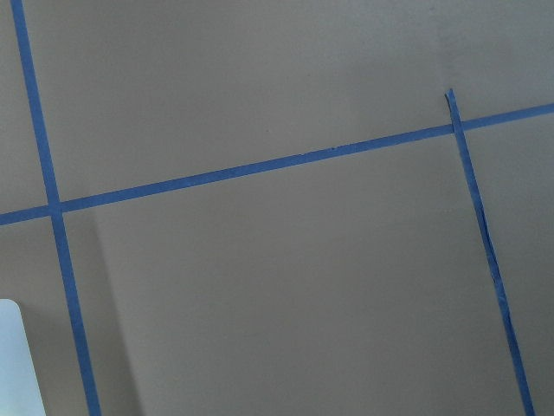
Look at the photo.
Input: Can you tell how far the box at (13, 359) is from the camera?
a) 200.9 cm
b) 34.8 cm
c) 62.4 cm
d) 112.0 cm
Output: b
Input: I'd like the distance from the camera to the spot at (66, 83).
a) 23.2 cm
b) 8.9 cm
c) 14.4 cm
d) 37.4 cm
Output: d
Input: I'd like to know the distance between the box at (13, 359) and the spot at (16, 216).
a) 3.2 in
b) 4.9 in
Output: b
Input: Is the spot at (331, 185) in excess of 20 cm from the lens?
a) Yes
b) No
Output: a
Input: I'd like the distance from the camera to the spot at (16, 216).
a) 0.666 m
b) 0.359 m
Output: b
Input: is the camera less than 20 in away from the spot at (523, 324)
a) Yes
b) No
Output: a
